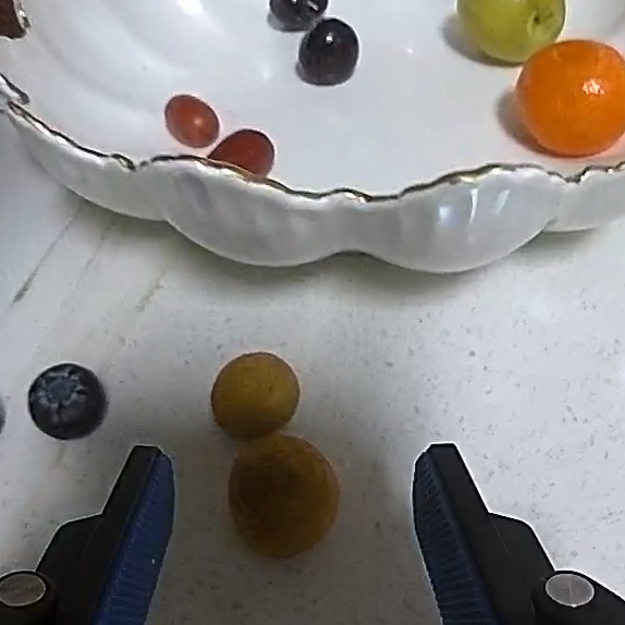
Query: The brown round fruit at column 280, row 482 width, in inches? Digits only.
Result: 1.0
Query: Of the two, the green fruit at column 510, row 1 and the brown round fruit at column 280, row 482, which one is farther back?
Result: green fruit
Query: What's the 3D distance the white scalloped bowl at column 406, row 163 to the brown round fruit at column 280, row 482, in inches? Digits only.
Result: 5.3
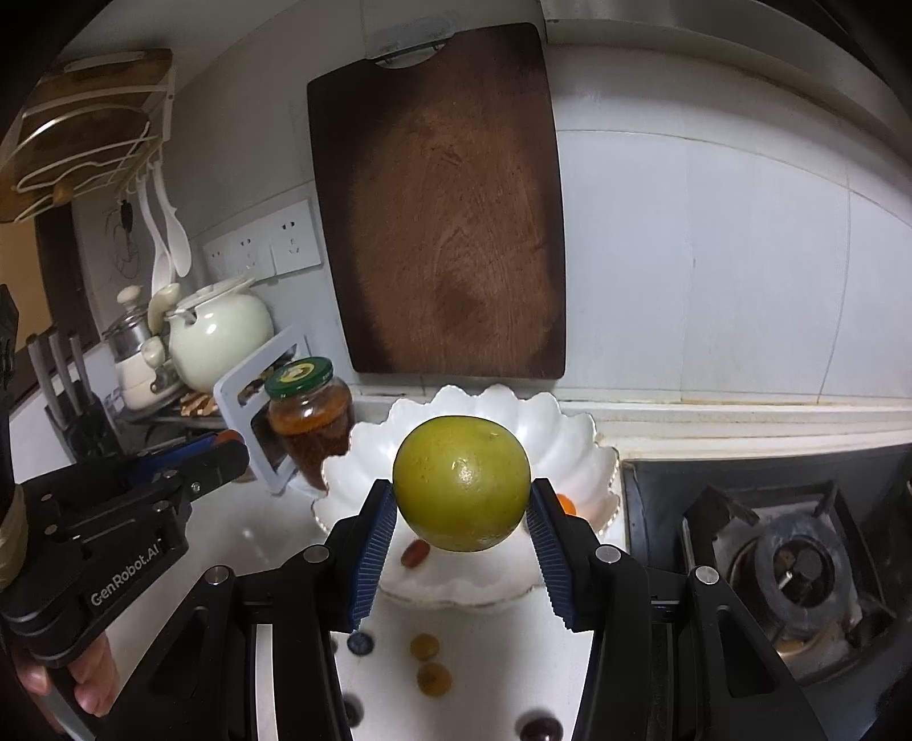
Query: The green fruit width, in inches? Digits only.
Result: 1.7
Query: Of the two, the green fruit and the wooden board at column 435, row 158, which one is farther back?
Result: wooden board
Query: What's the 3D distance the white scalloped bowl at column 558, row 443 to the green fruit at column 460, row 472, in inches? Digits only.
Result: 11.7
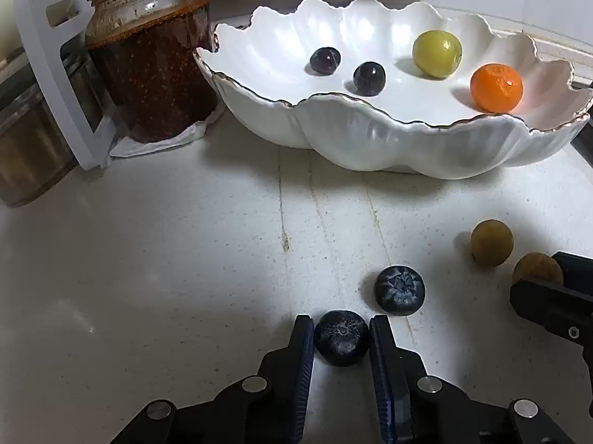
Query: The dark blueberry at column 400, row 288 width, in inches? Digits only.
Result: 0.8
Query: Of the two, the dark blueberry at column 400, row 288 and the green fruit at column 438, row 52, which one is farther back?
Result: green fruit
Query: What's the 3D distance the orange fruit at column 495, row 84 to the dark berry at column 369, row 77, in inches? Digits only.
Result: 4.0
